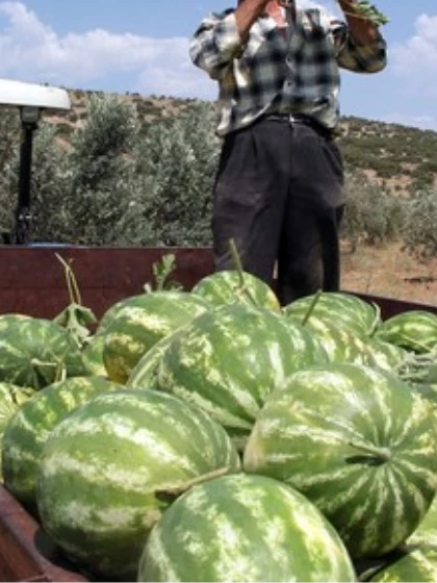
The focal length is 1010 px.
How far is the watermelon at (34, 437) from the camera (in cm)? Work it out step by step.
Endpoints: (103, 376), (16, 498)
True size: about 32.1 cm
Apparent size = sqrt((103 - 16)^2 + (498 - 376)^2) = 150 px
Distance = focal length * true size / apparent size = 1010 * 32.1 / 150 = 216.1 cm
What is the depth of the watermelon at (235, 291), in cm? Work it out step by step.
Endpoints: (191, 290), (277, 299)
True size: about 28.6 cm
Apparent size = sqrt((277 - 191)^2 + (299 - 290)^2) = 86 px
Distance = focal length * true size / apparent size = 1010 * 28.6 / 86 = 335.9 cm
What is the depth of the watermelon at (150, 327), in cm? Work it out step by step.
Endpoints: (106, 375), (195, 296)
True size: about 32.7 cm
Apparent size = sqrt((195 - 106)^2 + (375 - 296)^2) = 119 px
Distance = focal length * true size / apparent size = 1010 * 32.7 / 119 = 277.5 cm
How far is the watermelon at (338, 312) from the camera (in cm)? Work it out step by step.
Endpoints: (288, 304), (375, 330)
True size: about 31.3 cm
Apparent size = sqrt((375 - 288)^2 + (330 - 304)^2) = 91 px
Distance = focal length * true size / apparent size = 1010 * 31.3 / 91 = 347.4 cm
